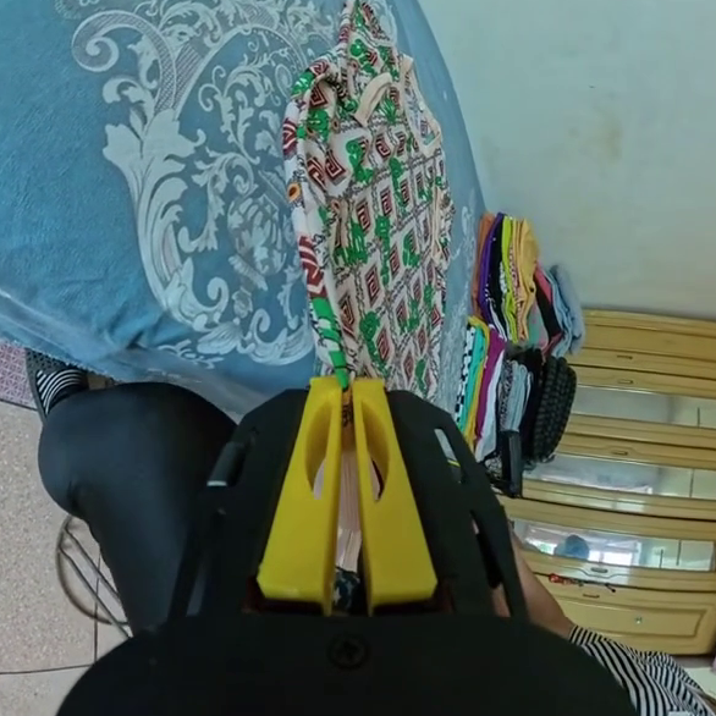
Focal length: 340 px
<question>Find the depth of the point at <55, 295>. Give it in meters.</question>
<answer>0.19 metres</answer>
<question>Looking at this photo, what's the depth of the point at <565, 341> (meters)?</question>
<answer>1.90 metres</answer>
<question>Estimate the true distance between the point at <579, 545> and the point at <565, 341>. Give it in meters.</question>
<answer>1.33 metres</answer>
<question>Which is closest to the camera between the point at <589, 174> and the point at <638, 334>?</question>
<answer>the point at <589, 174></answer>
